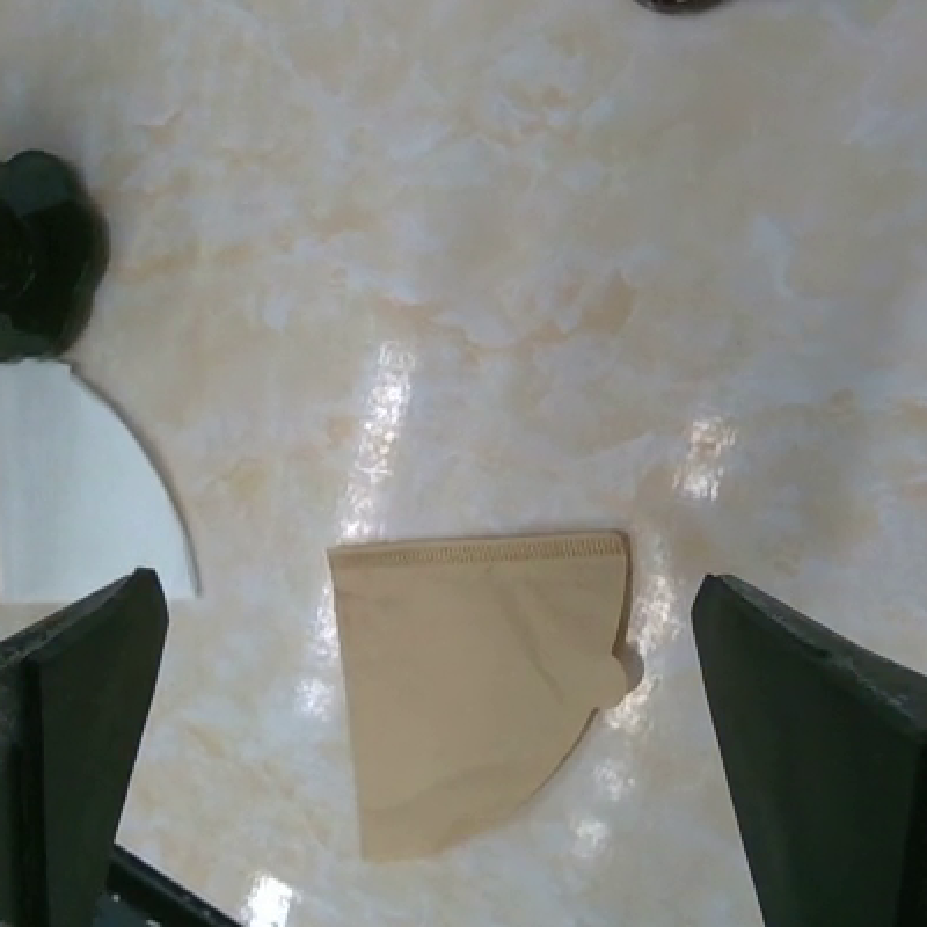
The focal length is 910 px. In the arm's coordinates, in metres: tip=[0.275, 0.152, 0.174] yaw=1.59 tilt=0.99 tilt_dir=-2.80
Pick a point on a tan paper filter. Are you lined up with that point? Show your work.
Tan paper filter: pixel (480, 647)
Going straight down, the gripper lands at: (651, 552)
Gap right in the picture ≈ -0.061 m
Gap up in the picture ≈ -0.036 m
Picture right, in the arm's axes = (cos(yaw), sin(yaw)) = (cos(1.59), sin(1.59)) = (-0.019, 1.000)
Picture up, in the arm's axes = (-sin(yaw), cos(yaw)) = (-1.000, -0.019)
Move = gap right × picture right + gap up × picture up = -0.061 × (-0.019, 1.000) + (-0.036) × (-1.000, -0.019) = (0.037, -0.060) m
New position = tip + move = (0.275, 0.152) + (0.037, -0.060) = (0.312, 0.092) m
Distance to move = √(0.037² + (-0.060)²) = 0.070 m
Lined up (within 0.02 m)? 0.070 ≥ 0.02, so no
